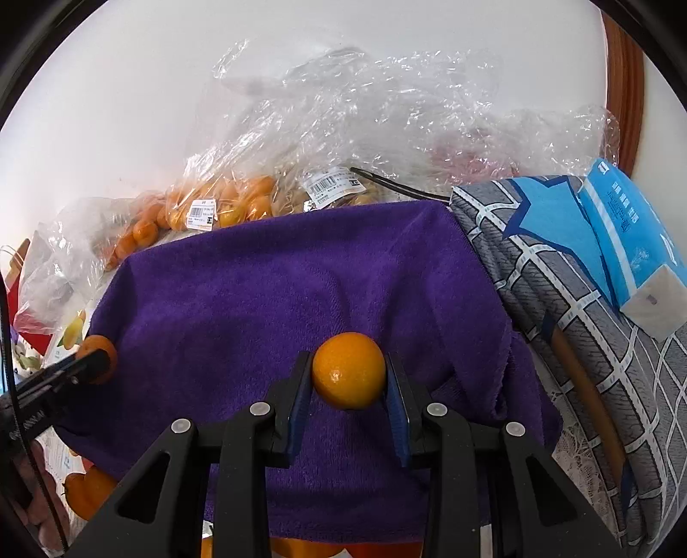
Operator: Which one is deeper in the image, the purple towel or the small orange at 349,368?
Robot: purple towel
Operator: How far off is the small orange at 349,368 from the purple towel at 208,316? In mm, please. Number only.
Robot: 145
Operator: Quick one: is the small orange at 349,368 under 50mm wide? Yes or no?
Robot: yes
